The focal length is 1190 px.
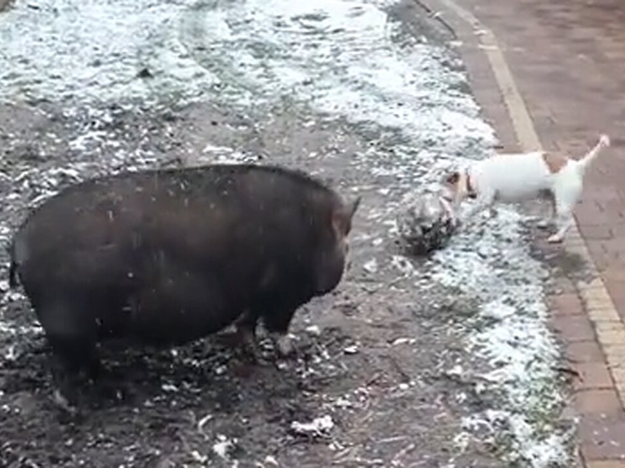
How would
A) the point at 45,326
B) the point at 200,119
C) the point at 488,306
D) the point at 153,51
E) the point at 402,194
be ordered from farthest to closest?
the point at 153,51 > the point at 200,119 > the point at 402,194 > the point at 488,306 > the point at 45,326

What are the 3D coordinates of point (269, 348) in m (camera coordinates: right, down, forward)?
(-0.18, 0.48, 5.02)

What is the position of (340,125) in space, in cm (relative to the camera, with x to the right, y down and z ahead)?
(19, -74, 808)

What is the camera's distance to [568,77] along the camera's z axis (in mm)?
9549

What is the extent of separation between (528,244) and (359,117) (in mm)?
2372

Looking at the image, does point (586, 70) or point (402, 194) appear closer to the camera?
point (402, 194)

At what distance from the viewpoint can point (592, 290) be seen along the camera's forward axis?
221 inches

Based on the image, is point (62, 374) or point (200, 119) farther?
point (200, 119)

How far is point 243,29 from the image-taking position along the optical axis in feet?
35.8

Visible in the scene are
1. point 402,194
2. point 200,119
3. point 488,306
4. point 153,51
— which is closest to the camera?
point 488,306

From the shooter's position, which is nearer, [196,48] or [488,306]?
[488,306]

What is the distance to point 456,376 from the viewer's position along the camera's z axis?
4.85 meters

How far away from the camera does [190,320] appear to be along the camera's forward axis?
14.7ft

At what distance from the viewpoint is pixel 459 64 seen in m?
9.57

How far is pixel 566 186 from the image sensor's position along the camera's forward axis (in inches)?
233

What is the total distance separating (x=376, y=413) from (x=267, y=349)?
65cm

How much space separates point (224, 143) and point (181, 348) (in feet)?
9.17

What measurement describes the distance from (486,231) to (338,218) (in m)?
1.67

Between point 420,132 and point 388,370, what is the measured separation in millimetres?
3188

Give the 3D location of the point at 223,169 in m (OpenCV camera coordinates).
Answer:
(-0.36, -0.26, 4.78)

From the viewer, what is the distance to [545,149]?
756 cm

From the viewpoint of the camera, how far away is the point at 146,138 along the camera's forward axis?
757 cm

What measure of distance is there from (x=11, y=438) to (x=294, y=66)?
5.74 meters
